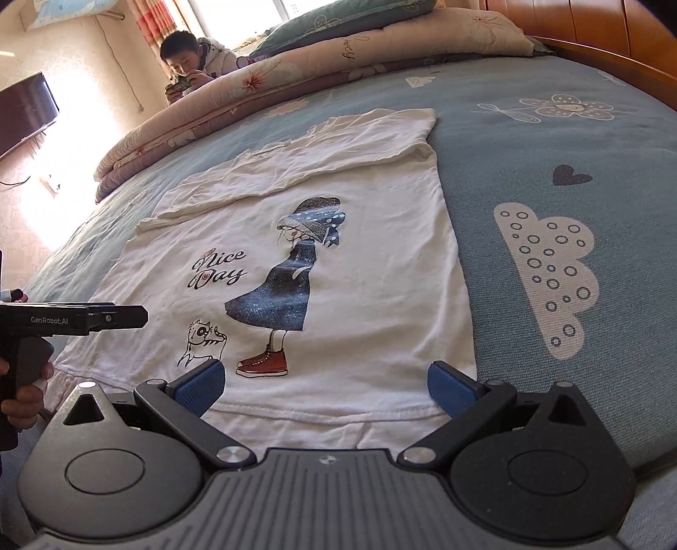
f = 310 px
Prompt: What depth does the camera see point <170, 215> at? Roughly is fine.
Response: 43cm

Prompt: Could you check which is nearer to the camera, point <516, 273> or point <187, 55>?
Response: Point <516, 273>

Prompt: Find out if point <328, 520> is farther than 1.7cm from the camera
Return a boolean.
Response: True

Prompt: Now determine: point <132, 386> or point <69, 413>, which is farther from the camera?
Response: Point <132, 386>

